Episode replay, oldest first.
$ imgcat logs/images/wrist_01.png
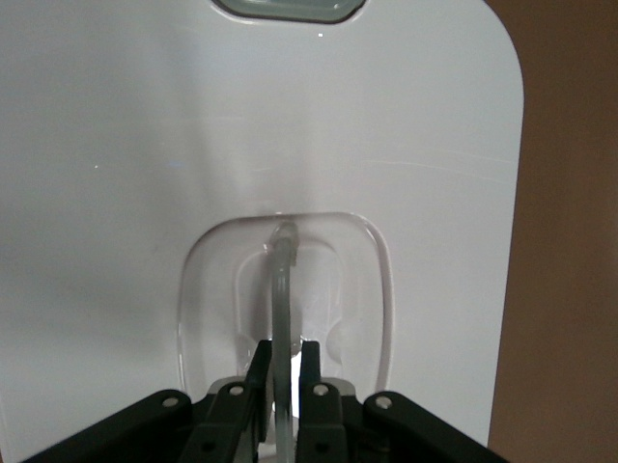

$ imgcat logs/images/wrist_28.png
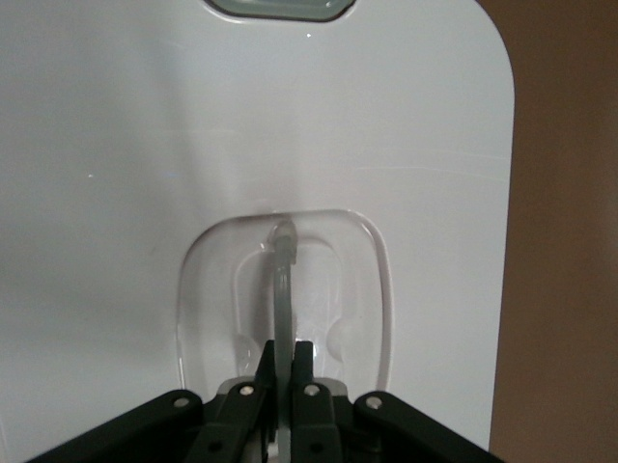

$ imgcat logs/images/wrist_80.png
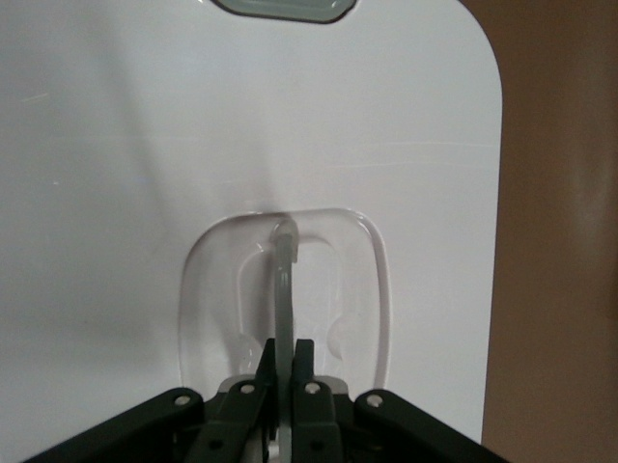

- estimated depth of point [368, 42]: 21.8 cm.
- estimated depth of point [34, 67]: 15.0 cm.
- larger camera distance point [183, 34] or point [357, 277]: Point [357, 277].
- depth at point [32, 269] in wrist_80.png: 16.3 cm.
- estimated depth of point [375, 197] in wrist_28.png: 16.6 cm.
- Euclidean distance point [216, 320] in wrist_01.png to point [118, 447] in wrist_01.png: 6.8 cm.
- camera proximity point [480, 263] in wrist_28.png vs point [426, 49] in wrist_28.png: Point [426, 49] in wrist_28.png.
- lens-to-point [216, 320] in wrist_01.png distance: 15.8 cm.
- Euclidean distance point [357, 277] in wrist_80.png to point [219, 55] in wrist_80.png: 15.5 cm.
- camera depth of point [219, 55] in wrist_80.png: 20.3 cm.
